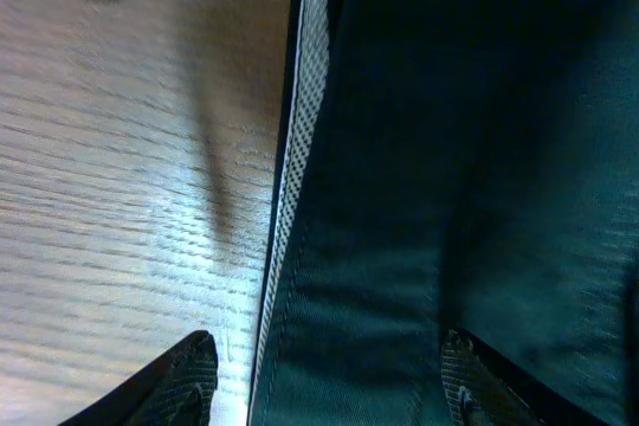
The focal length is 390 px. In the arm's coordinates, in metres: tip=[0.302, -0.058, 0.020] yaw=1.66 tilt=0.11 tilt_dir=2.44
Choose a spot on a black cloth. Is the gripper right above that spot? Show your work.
Black cloth: pixel (482, 178)
Going straight down, the gripper lands at: (320, 284)
Gap right in the image ≈ 0.048 m
Gap up in the image ≈ 0.035 m
Image right, in the arm's axes = (cos(yaw), sin(yaw)) = (cos(1.66), sin(1.66)) = (-0.089, 0.996)
Image up, in the arm's axes = (-sin(yaw), cos(yaw)) = (-0.996, -0.089)
Move = gap right × image right + gap up × image up = 0.048 × (-0.089, 0.996) + 0.035 × (-0.996, -0.089) = (-0.039, 0.045) m
Target = tip + move = (0.302, -0.058) + (-0.039, 0.045) = (0.263, -0.013) m
Distance to move = √((-0.039)² + 0.045²) = 0.060 m
Lined up (within 0.02 m)? 0.060 ≥ 0.02, so no
